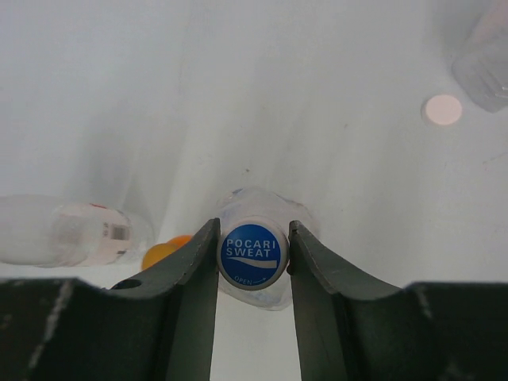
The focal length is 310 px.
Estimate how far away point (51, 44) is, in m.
0.529
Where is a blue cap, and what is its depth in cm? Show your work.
Location: (252, 257)
Edge pixels: (222, 273), (284, 234)
Size in the image = √((284 − 222)² + (273 − 234)²) = 73 px
Physical size ≈ 2.9 cm
Depth = focal length × physical size ÷ size in the image = 310 × 2.9 ÷ 73 = 12.3 cm
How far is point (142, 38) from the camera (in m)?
0.488
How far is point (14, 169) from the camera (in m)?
0.482
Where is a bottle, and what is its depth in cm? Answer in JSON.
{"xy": [46, 232], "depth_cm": 25.5}
